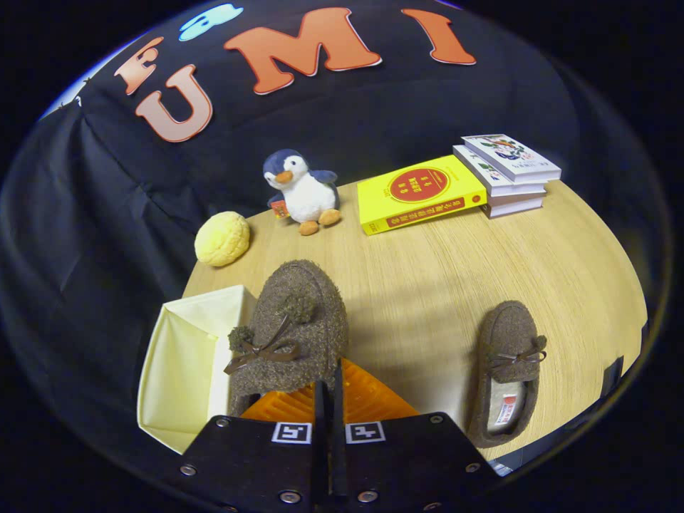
Question: Camera-wise, the yellow book at 420,192 or the round yellow bun-like toy at 221,239, which is closer?
a. the round yellow bun-like toy b. the yellow book
Answer: b

Question: How far is it from the open cream storage box at 181,363 over to the yellow book at 420,192?
a. 32.5 cm b. 57.9 cm
Answer: b

Question: How far off is the spot at 224,306 from whoever took this picture?
a. 6.5 cm b. 13.8 cm c. 29.1 cm d. 61.4 cm
Answer: c

